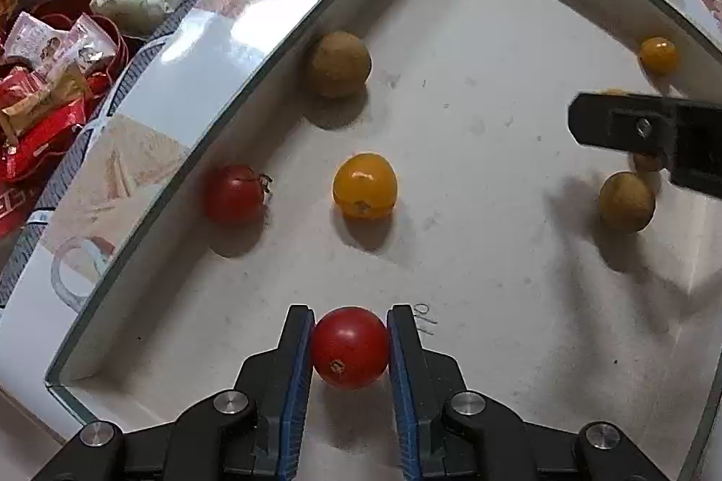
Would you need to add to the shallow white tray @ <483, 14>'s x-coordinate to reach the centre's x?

no

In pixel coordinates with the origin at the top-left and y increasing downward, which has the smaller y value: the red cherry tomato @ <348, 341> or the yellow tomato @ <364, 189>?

the yellow tomato

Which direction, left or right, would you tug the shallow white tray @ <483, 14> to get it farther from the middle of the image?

right

